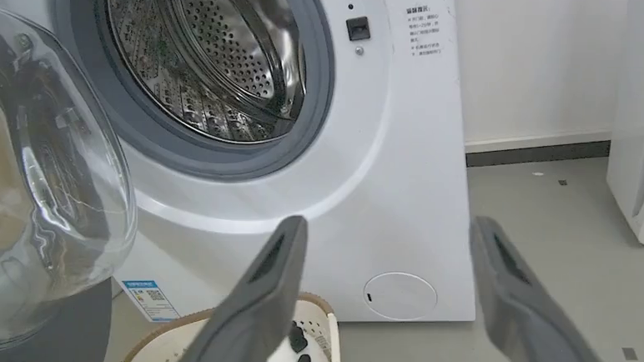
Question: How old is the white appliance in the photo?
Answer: I can't tell its age from the photo.

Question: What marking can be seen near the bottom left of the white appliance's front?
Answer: There is a blue and white label with a square code on it.

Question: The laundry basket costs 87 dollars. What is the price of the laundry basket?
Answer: 87 dollars

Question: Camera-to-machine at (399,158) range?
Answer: 0.483 m.

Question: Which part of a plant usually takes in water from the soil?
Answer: The roots

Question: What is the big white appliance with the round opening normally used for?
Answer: It is normally used for washing clothes.

